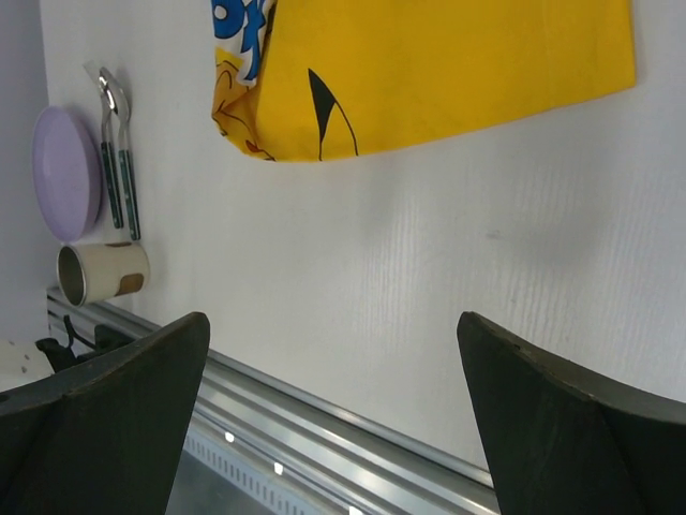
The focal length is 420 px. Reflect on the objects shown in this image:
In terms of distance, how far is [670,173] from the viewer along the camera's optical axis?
21.9 centimetres

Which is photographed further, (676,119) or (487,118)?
(487,118)

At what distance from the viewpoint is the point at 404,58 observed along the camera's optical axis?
0.296 meters

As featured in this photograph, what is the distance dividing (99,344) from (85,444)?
0.648m

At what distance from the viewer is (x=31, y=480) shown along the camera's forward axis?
6.4 cm

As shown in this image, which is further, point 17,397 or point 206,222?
point 206,222

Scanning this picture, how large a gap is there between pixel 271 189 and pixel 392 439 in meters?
0.246

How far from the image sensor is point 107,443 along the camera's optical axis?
0.276 feet

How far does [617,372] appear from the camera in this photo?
9.73 inches

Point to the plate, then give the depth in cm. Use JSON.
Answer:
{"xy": [64, 173], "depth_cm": 64.3}

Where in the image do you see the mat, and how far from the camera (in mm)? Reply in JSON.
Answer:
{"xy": [450, 64], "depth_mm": 278}

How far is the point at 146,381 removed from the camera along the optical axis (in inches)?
3.97

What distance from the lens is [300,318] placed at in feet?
1.296

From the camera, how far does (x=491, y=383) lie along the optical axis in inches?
4.66

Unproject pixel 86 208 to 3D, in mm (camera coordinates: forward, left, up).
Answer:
(617, 381, 78)

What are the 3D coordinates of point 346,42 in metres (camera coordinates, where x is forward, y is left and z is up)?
(0.321, -0.003, 0.168)

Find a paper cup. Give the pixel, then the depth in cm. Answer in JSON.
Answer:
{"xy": [102, 271], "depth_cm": 49.5}

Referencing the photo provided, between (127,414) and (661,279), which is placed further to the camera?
(661,279)

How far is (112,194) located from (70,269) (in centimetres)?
11.3

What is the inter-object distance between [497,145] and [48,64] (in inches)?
27.78
